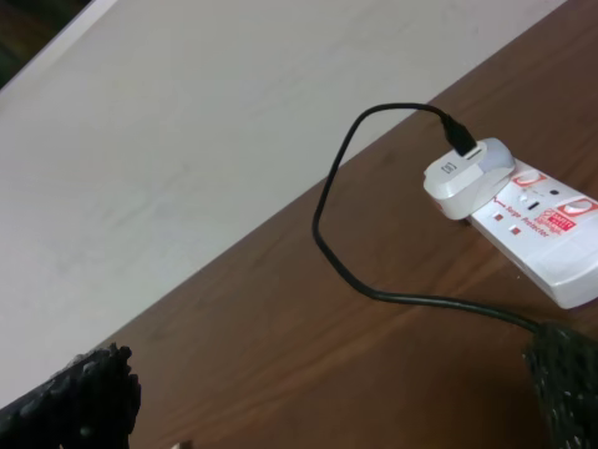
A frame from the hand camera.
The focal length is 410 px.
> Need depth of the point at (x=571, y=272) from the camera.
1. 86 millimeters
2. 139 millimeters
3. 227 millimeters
3
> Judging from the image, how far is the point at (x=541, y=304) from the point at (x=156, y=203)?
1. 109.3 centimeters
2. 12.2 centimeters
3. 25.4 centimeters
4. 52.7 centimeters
4
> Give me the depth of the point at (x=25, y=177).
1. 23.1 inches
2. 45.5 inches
1
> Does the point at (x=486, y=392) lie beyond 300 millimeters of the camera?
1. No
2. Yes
1
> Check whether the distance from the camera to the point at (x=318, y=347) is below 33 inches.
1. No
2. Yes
2
